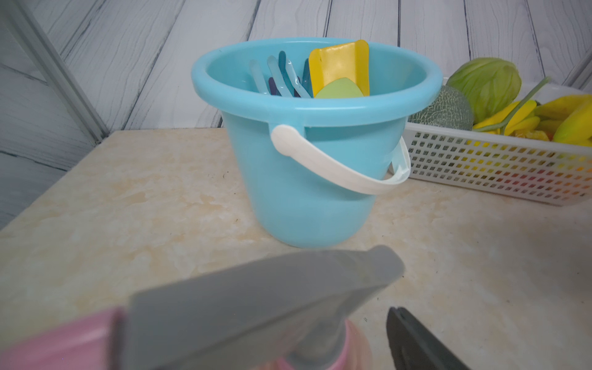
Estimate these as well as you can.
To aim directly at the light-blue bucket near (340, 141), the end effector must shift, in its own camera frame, up.
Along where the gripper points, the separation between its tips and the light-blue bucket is seven centimetres.
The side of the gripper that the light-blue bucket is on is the right.
